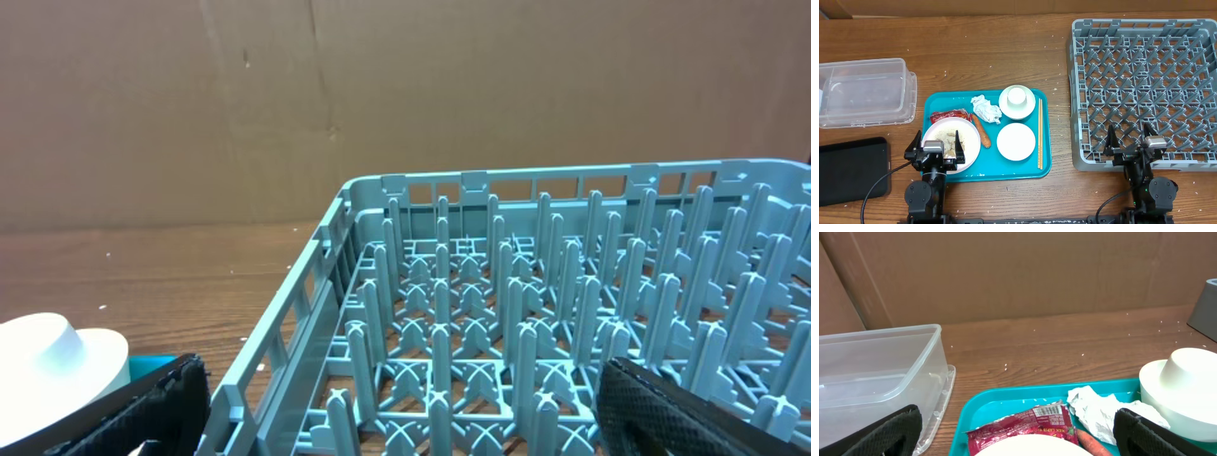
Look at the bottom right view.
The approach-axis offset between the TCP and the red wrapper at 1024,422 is 0.115 metres.
